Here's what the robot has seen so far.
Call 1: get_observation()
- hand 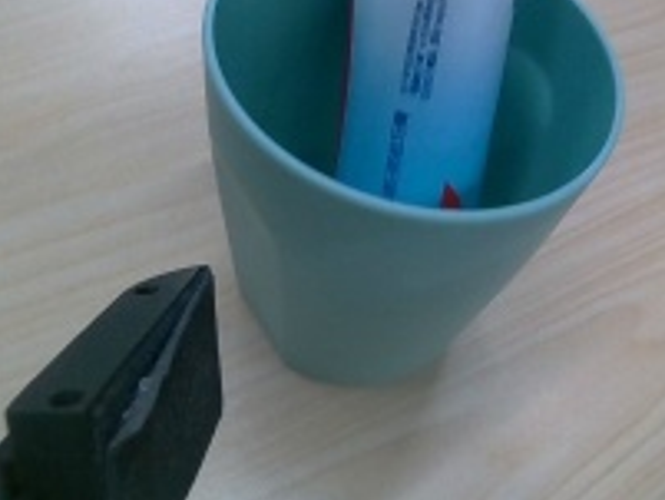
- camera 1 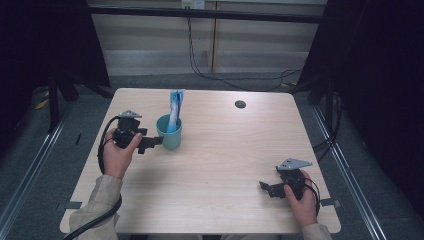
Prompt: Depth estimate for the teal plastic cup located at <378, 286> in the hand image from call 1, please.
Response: 14.8 centimetres.

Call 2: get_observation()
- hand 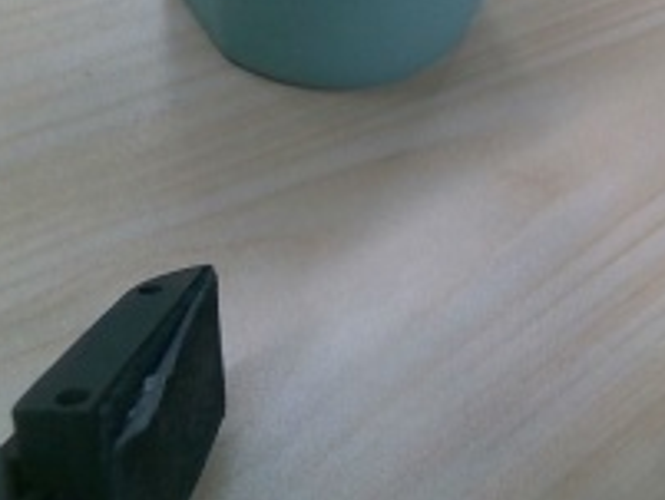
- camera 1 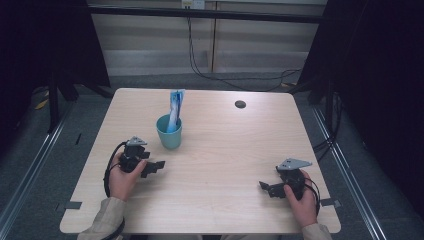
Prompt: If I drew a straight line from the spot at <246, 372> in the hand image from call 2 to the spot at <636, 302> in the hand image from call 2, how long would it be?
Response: 7.6 centimetres.

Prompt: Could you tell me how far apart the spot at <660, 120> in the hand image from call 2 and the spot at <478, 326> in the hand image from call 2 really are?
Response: 7.2 centimetres.

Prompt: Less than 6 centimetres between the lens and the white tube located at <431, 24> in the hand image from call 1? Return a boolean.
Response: False

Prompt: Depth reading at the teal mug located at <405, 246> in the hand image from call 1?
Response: 13.1 centimetres.

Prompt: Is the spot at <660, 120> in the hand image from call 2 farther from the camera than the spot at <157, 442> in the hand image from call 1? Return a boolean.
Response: True

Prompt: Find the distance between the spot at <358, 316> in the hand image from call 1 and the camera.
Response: 16.4 centimetres.

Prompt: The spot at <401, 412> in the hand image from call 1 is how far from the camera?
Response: 21.0 centimetres.

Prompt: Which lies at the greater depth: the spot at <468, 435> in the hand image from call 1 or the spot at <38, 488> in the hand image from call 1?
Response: The spot at <468, 435> in the hand image from call 1.

